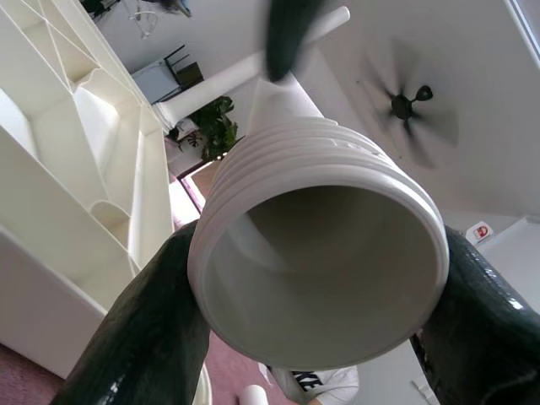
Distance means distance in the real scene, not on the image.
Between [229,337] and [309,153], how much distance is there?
4.0 centimetres

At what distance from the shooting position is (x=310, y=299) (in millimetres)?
85

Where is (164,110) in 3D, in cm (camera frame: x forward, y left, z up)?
(57.3, 17.3, 14.4)

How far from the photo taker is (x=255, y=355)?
7.0cm

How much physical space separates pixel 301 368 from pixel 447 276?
0.04 metres

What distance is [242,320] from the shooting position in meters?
0.07

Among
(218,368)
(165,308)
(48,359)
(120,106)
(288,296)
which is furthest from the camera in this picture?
(120,106)

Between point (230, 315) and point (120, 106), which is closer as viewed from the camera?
point (230, 315)

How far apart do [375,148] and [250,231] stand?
0.148 feet

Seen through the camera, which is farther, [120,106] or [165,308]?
[120,106]

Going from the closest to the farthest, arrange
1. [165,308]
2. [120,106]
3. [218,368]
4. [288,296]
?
[165,308]
[288,296]
[218,368]
[120,106]

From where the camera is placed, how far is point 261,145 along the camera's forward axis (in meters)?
0.07

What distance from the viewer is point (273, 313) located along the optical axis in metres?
0.08

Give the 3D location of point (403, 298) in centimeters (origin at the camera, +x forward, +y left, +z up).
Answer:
(6.9, -2.8, -2.1)

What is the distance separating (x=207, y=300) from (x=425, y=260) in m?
0.04

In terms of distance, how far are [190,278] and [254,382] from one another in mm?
360

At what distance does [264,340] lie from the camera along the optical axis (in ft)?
0.24

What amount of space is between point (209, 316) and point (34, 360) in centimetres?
10.1

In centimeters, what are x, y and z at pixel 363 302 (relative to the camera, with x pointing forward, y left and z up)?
(7.7, -2.2, -2.4)

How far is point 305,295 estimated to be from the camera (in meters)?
0.09

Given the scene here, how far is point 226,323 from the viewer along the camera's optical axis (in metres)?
0.07

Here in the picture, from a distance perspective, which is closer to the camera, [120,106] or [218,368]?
[218,368]

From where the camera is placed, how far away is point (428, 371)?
0.225 feet
